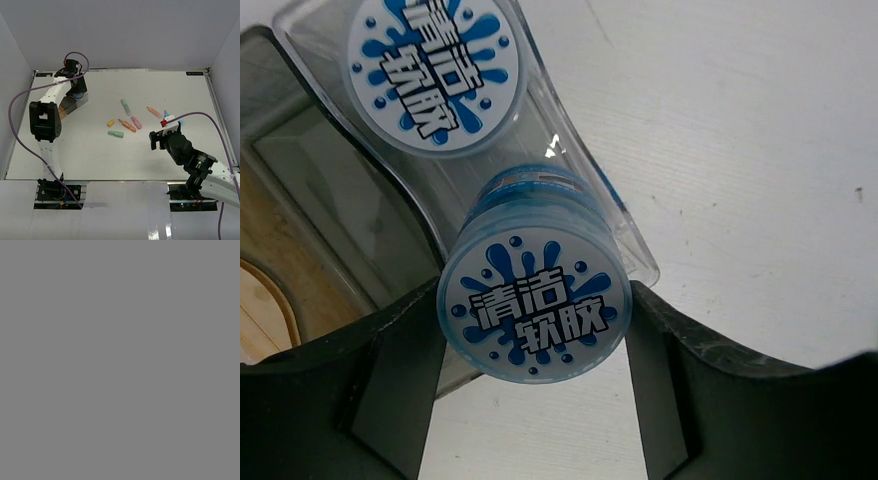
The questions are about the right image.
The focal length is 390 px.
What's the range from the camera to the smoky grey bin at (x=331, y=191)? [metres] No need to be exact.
Estimated at 0.22 metres.
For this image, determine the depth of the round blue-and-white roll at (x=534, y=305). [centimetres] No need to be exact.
Estimated at 12 centimetres.
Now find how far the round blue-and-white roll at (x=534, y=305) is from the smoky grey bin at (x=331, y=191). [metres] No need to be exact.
About 0.16 metres apart.
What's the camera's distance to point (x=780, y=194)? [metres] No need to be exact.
The camera is 0.23 metres from point (x=780, y=194).
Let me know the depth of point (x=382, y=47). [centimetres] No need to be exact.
The camera is 13 centimetres from point (x=382, y=47).
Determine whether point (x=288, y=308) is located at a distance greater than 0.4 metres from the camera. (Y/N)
N
